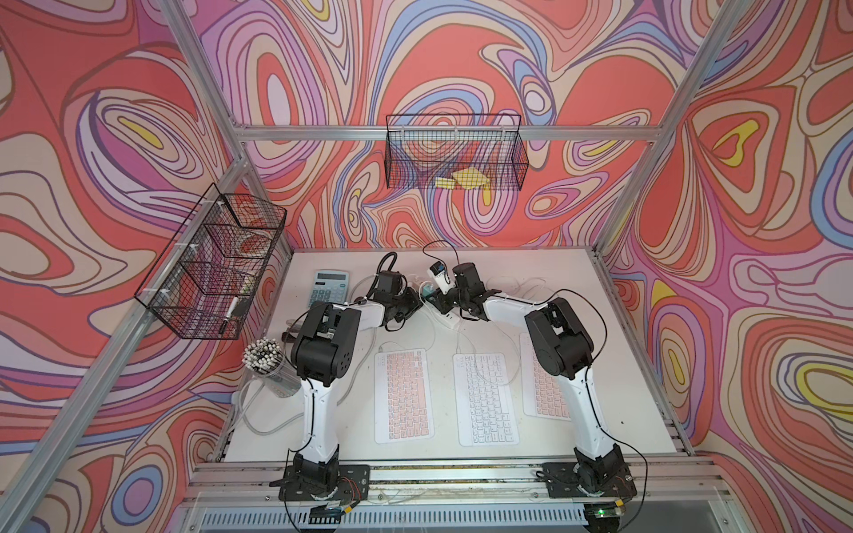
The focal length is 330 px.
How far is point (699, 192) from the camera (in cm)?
80.2
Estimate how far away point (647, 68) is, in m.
0.813
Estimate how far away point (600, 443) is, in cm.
64.3
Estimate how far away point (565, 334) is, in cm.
63.6
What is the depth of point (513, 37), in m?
0.777
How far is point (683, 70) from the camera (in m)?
0.812
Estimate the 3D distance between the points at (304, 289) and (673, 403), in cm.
116.9
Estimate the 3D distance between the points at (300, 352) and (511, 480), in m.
0.573
